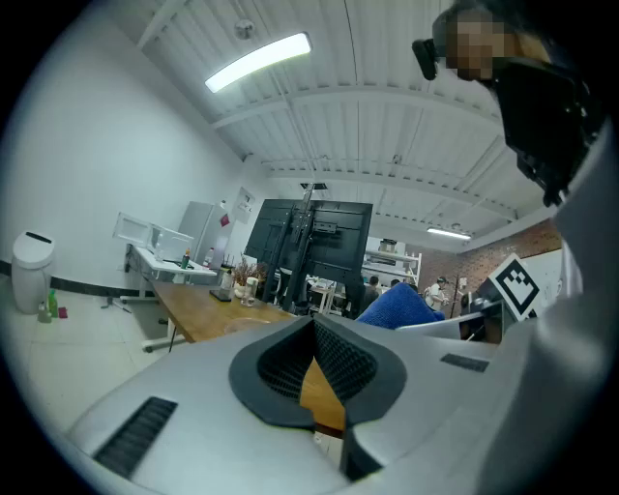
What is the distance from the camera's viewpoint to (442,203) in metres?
2.422

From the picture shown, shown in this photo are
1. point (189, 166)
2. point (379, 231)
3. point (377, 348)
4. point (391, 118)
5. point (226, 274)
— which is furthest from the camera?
point (379, 231)

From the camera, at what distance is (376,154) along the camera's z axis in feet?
6.420

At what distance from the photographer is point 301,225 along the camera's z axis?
4.005 ft

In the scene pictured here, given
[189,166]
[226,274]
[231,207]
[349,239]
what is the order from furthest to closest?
[231,207] → [189,166] → [349,239] → [226,274]

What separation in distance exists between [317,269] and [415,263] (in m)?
3.476

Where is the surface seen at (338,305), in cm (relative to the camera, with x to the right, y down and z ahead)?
(68.5, 157.0, 366.2)

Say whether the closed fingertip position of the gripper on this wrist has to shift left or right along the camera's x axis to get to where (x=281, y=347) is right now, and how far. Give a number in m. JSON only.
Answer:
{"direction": "left", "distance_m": 0.023}

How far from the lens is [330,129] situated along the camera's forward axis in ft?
5.704

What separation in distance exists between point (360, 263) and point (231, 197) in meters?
2.410

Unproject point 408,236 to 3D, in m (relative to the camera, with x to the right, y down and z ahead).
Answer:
(2.724, -0.261, 3.689)

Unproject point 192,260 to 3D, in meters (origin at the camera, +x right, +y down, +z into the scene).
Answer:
(-1.456, 0.184, 1.499)

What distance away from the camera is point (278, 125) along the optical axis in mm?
1807

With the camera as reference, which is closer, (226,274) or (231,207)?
(226,274)

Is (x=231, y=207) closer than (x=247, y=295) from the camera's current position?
No

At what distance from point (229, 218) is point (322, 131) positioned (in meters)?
1.847

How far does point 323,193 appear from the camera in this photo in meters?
3.472

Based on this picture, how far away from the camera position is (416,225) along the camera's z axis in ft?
11.481

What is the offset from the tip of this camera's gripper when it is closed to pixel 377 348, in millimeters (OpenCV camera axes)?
(22, -7, -55)

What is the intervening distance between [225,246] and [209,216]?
1.737 ft

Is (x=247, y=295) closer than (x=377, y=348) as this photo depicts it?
No

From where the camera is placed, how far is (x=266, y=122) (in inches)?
69.73

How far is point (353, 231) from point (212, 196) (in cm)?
224.6

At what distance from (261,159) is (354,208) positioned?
8.203ft

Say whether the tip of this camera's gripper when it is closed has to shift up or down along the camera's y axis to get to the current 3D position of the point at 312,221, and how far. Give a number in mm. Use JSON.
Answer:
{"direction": "up", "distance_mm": 248}

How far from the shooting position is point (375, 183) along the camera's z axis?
2385 mm

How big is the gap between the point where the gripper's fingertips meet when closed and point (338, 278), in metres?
0.978
